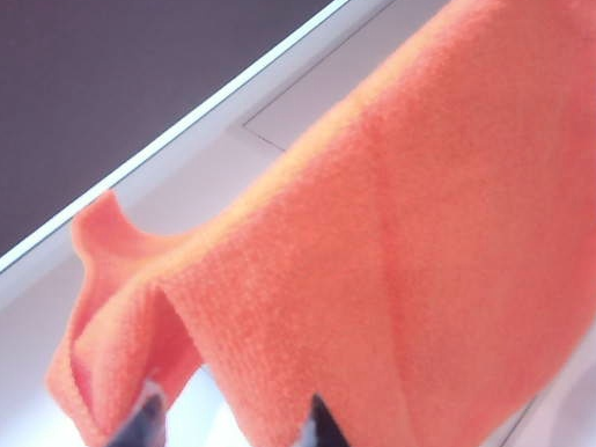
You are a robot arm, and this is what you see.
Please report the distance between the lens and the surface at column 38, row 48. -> 0.354 meters
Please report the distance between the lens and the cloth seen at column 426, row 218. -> 0.196 meters
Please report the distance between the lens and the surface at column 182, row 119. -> 0.489 meters
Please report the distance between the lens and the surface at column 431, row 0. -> 0.570 meters
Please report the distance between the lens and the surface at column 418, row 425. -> 0.227 meters
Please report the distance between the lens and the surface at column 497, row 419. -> 0.272 meters
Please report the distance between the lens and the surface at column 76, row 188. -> 0.438 meters
